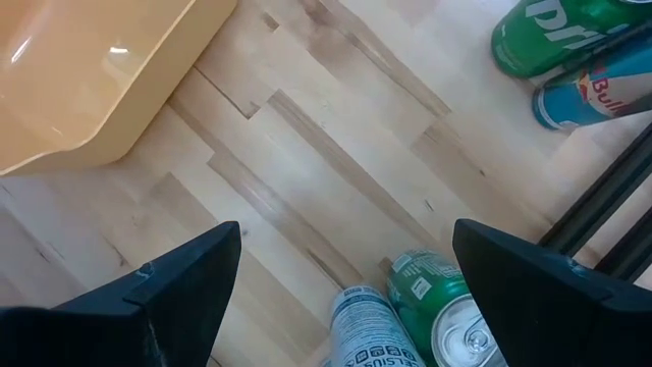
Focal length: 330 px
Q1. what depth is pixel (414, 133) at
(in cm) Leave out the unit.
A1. 31.8

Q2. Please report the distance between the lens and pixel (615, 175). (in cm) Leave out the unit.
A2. 30.3

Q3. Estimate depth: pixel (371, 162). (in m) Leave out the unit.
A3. 0.317

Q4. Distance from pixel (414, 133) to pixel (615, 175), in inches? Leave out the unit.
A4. 7.5

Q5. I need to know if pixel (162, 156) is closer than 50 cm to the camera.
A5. Yes

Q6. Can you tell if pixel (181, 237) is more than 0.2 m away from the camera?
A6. Yes

